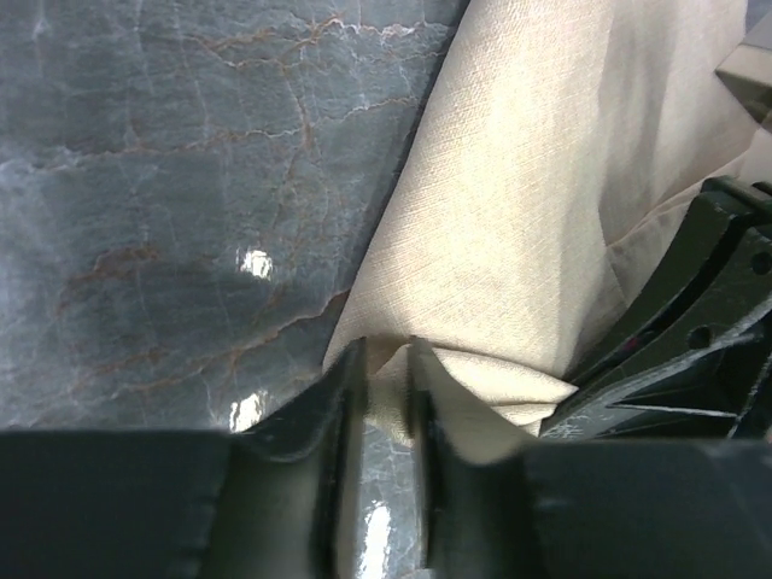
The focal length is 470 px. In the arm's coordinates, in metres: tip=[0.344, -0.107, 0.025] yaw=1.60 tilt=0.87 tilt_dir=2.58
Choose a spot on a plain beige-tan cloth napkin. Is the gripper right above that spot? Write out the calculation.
Plain beige-tan cloth napkin: pixel (580, 117)
Going straight down, the gripper lands at: (368, 341)
Offset right in the image ~ 0.099 m
Offset up in the image ~ 0.080 m
Image right, in the arm's axes = (cos(yaw), sin(yaw)) = (cos(1.60), sin(1.60)) = (-0.029, 1.000)
Image up, in the arm's axes = (-sin(yaw), cos(yaw)) = (-1.000, -0.029)
Move = offset right * image right + offset up * image up = 0.099 * (-0.029, 1.000) + 0.080 * (-1.000, -0.029) = (-0.083, 0.097) m
New position = tip + move = (0.344, -0.107) + (-0.083, 0.097) = (0.261, -0.010) m
Length of the move = sqrt((-0.083)**2 + 0.097**2) = 0.128 m
Lined up (within 0.02 m)? 0.128 >= 0.02, so no
